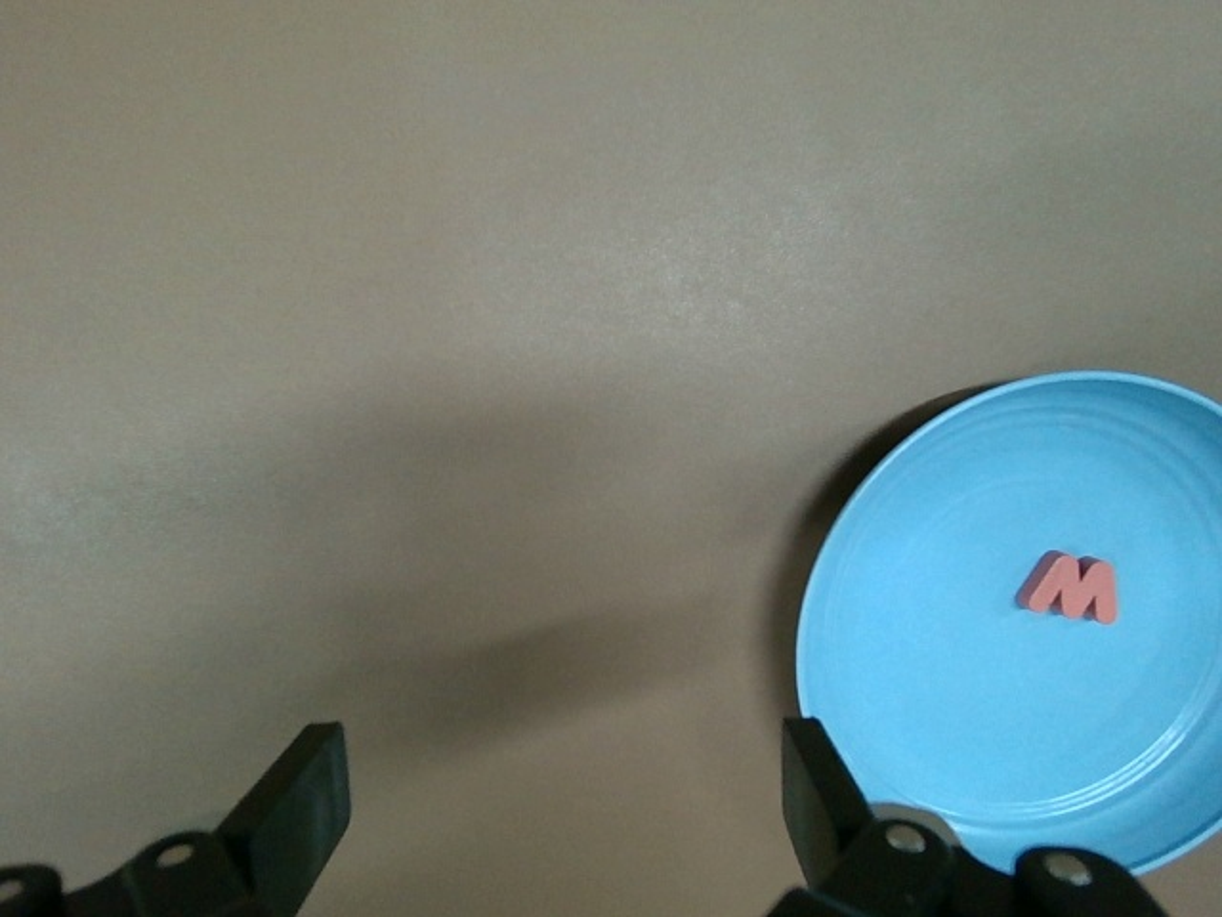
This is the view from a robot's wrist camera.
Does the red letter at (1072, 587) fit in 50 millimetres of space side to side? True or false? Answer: True.
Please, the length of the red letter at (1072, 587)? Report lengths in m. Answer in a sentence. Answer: Physically, the red letter at (1072, 587) is about 0.033 metres in length.
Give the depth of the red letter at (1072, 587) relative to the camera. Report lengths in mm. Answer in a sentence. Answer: The red letter at (1072, 587) is at a depth of 275 millimetres.
